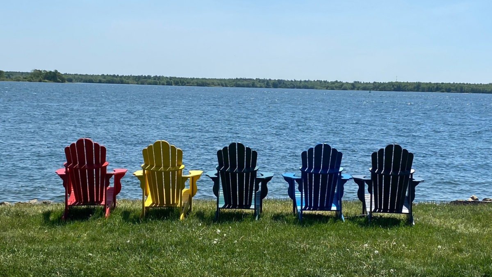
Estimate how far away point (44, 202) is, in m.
9.73
